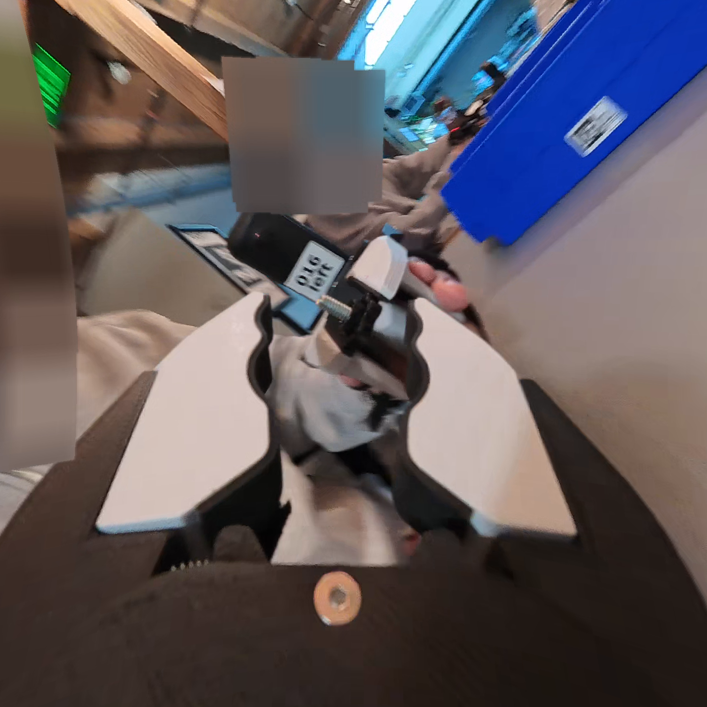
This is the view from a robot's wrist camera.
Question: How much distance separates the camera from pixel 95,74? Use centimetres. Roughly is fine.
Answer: Around 310 centimetres.

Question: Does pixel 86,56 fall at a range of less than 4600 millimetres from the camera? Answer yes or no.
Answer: Yes.

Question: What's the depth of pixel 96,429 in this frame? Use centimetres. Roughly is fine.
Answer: Around 8 centimetres.

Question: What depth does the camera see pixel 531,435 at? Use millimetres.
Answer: Around 82 millimetres.

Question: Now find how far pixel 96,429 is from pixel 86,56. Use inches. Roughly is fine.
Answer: Around 166 inches.

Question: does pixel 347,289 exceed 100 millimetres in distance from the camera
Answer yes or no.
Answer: Yes.

